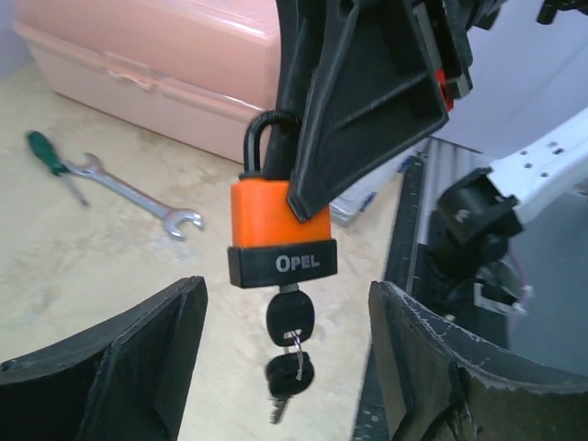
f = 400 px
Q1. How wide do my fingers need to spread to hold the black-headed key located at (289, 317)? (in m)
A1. 0.021 m.

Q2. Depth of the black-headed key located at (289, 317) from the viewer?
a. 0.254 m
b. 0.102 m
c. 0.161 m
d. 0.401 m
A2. c. 0.161 m

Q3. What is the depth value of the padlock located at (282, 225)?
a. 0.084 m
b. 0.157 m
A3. b. 0.157 m

